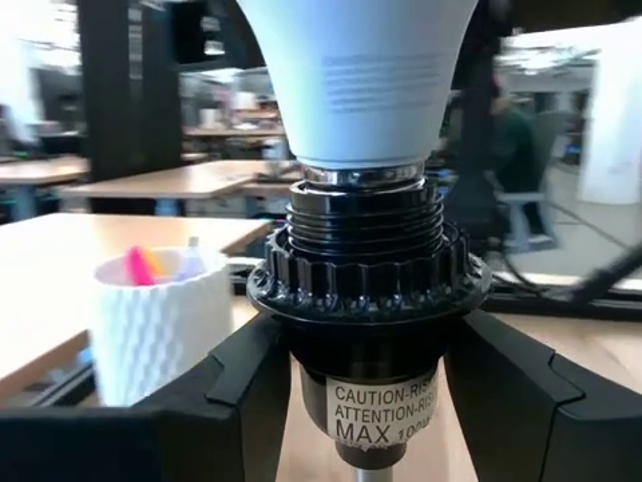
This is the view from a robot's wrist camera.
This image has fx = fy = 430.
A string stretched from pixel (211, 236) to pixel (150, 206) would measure 139 centimetres.
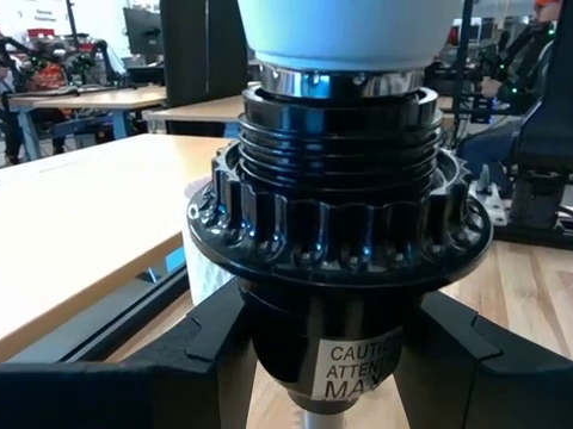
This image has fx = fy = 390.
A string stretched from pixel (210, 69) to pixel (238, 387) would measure 288 centimetres.
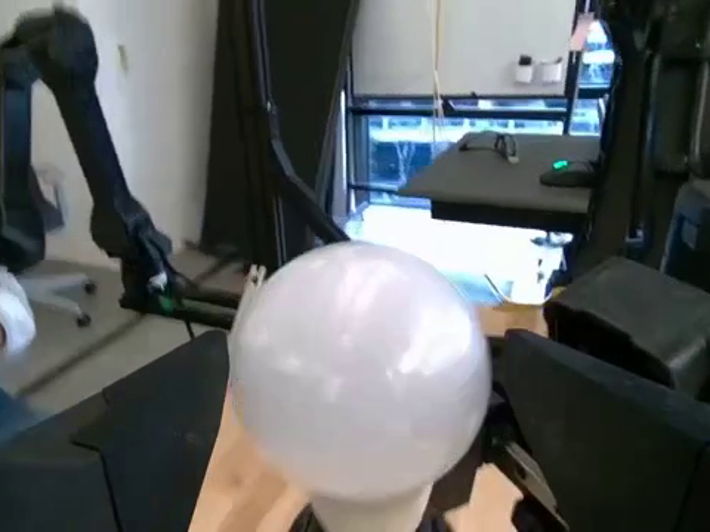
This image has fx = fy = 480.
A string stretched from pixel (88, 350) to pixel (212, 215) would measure 122 centimetres.
